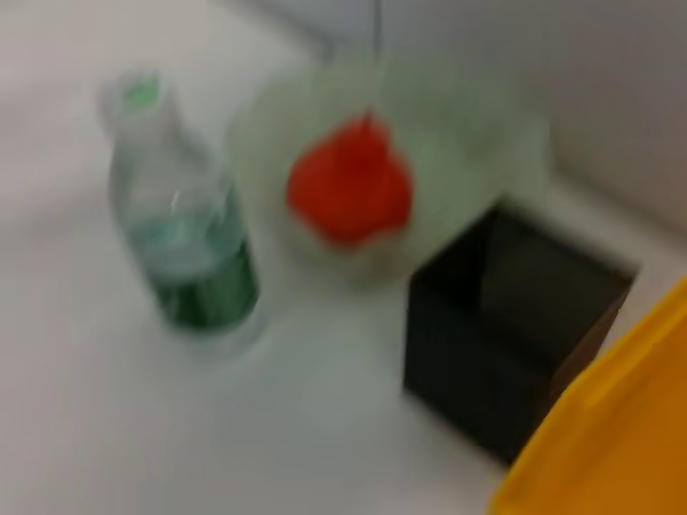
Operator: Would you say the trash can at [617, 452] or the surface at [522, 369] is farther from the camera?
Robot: trash can at [617, 452]
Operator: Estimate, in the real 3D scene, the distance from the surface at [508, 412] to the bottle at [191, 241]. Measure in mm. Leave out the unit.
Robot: 164
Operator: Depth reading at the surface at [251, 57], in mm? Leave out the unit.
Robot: 588
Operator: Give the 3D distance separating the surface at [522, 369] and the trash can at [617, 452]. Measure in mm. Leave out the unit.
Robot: 107
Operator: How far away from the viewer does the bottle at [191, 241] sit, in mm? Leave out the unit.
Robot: 304
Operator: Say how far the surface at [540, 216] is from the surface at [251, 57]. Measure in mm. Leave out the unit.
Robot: 304
